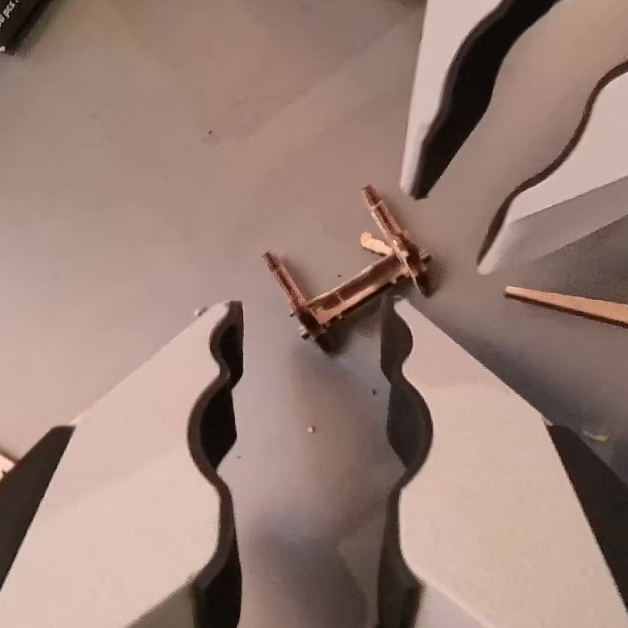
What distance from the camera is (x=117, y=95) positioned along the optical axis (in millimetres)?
218

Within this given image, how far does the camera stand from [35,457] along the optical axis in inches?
3.36

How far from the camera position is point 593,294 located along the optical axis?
0.502 ft

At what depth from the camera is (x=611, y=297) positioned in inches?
5.97

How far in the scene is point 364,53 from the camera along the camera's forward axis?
196 millimetres

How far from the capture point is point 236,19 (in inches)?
8.44

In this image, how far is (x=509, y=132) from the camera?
17.4 centimetres

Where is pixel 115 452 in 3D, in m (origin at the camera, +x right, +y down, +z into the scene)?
(-0.030, 0.021, 0.086)

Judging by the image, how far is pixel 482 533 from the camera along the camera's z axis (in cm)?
7.3

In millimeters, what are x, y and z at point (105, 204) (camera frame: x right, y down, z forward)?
(-71, -35, 205)

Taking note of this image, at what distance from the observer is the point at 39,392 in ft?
0.617
